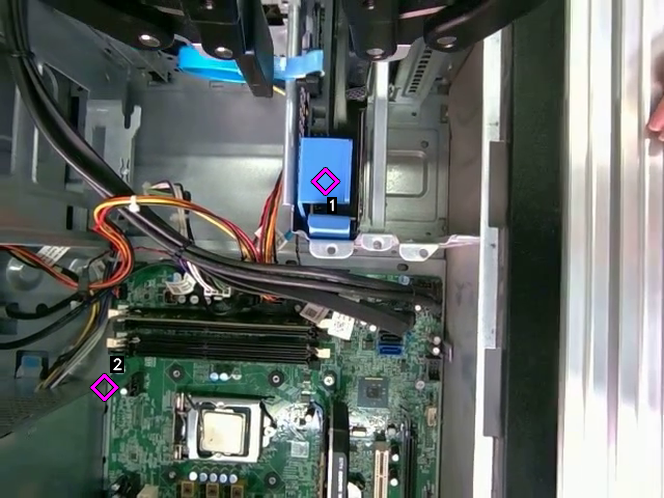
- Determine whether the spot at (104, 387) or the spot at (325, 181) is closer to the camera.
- The spot at (325, 181)
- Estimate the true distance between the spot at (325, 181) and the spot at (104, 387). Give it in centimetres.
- About 26.5 centimetres
